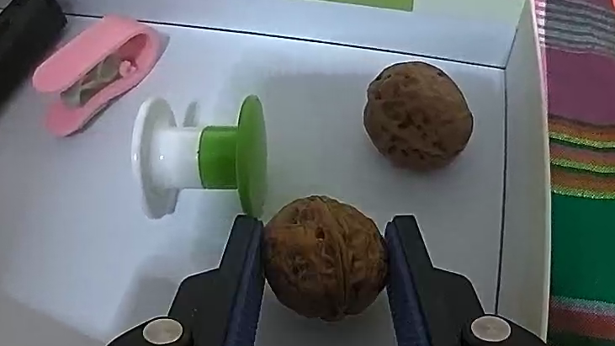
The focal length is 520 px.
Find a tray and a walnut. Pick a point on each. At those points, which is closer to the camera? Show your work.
Tray: pixel (39, 257), depth ≈ 13.6 cm
Walnut: pixel (325, 268), depth ≈ 10.4 cm
Comparison: 10.4 < 13.6
Closer: walnut
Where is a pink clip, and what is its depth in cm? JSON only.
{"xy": [110, 55], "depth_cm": 16.7}
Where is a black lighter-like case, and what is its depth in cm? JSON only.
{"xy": [7, 44], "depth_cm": 17.2}
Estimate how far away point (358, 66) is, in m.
0.179
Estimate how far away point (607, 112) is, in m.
0.164
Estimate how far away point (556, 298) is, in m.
0.124
